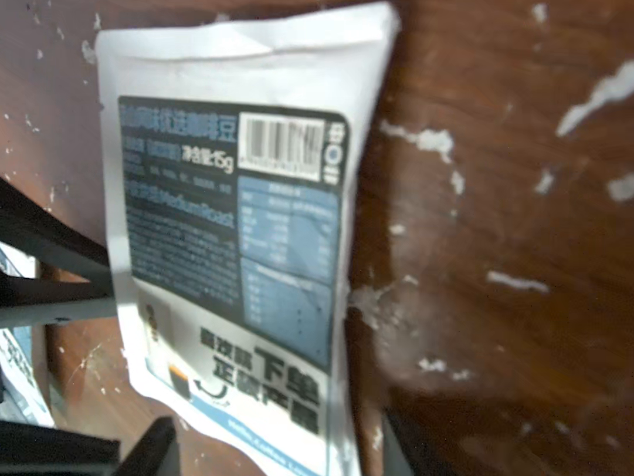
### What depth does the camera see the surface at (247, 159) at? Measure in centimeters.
9.4 cm

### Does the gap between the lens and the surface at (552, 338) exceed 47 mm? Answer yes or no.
Yes

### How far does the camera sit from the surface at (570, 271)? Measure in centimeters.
7.6 cm

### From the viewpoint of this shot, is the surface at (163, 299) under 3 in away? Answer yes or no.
No

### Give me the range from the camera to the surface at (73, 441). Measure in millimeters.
96 mm

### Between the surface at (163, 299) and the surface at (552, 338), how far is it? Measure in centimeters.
10.1 cm

